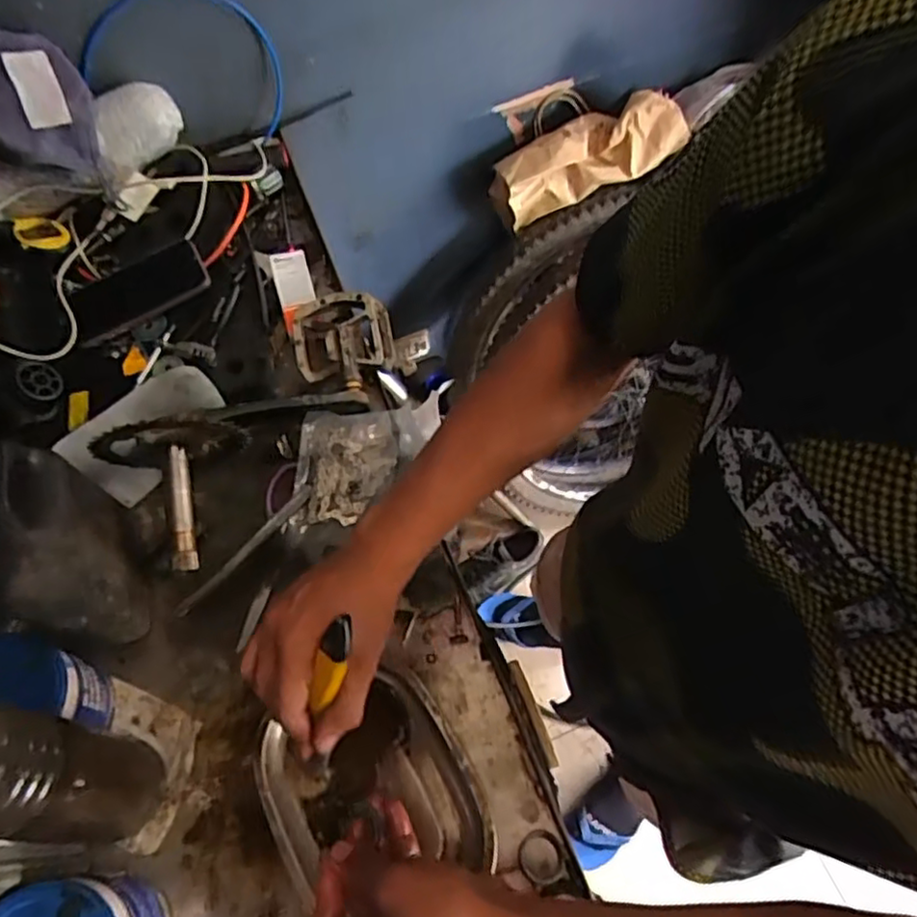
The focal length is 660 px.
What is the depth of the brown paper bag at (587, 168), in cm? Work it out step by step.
Edges: (492, 201), (684, 114)
True span ≈ 32.8 cm
Span in the image = sqrt((684 - 492)^2 + (201 - 114)^2) = 211 px
Distance = focal length * true span / span in the image = 660 * 32.8 / 211 = 102.6 cm
